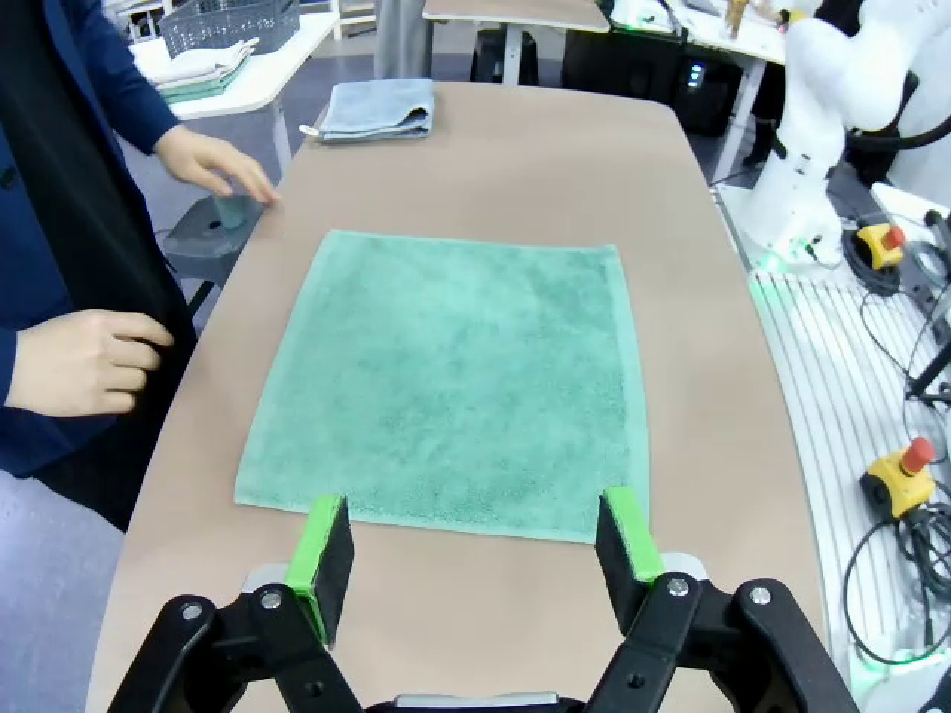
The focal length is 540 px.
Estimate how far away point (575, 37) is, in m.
1.772
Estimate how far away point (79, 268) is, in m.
0.383
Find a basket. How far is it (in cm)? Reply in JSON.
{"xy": [202, 23], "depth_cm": 91.6}
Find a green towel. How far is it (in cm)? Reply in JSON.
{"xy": [453, 385], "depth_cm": 48.5}
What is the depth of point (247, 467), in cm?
42.8
